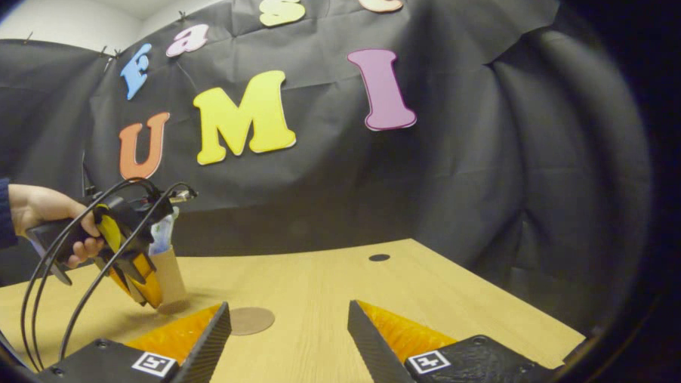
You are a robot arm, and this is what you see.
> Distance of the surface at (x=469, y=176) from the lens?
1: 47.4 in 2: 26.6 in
2
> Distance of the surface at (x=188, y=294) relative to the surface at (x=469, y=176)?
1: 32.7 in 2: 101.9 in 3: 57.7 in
1
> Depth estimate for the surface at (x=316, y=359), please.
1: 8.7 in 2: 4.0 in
1
